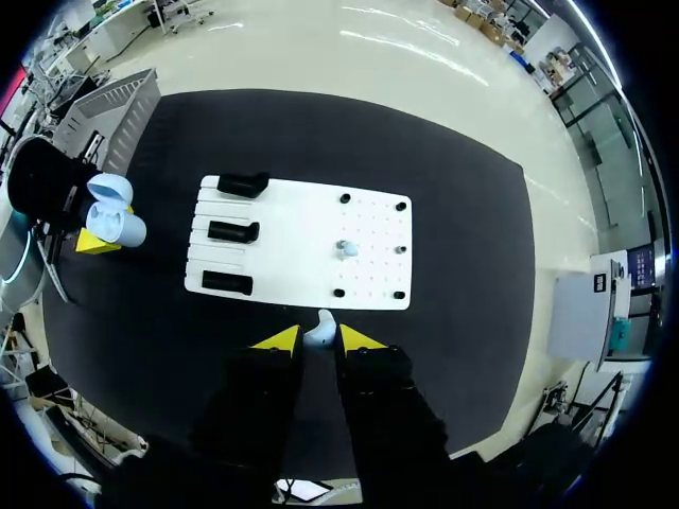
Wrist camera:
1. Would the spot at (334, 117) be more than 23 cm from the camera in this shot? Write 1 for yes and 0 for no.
1
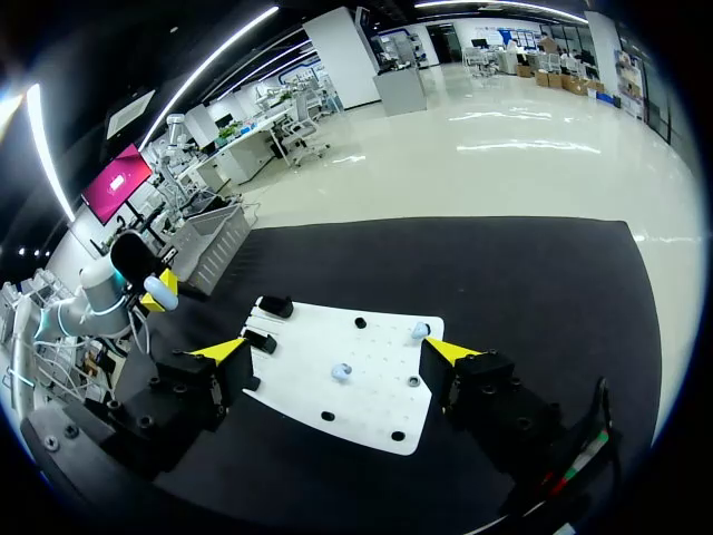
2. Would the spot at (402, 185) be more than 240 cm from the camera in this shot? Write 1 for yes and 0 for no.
0
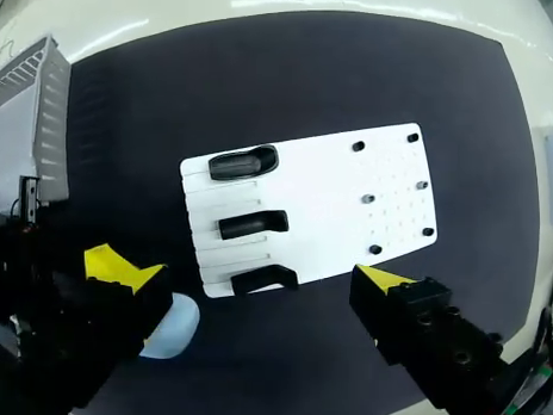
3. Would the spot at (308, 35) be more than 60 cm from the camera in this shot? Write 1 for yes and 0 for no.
0
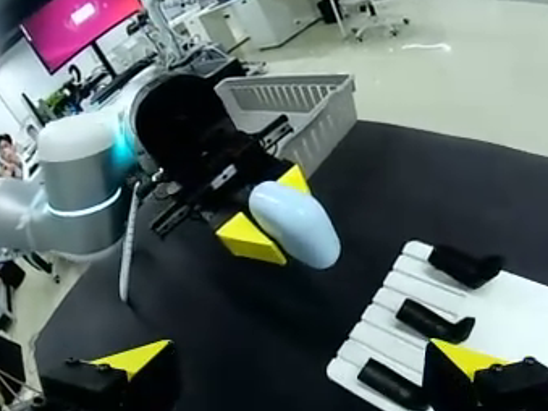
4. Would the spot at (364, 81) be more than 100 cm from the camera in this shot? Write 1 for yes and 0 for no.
1
